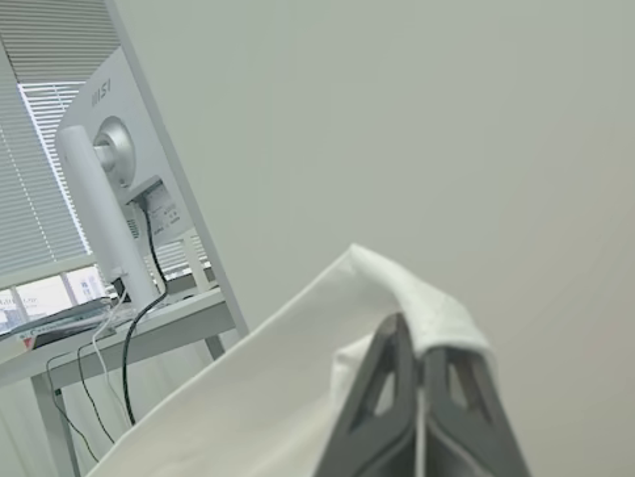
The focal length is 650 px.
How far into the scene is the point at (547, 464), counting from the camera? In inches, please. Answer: 25.4 in
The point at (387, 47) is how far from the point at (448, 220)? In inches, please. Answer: 7.1 in
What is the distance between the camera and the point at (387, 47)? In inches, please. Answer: 25.1 in
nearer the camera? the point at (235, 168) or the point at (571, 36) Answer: The point at (571, 36)
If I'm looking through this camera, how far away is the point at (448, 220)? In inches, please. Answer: 25.4 in
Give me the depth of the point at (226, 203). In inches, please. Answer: 33.2 in
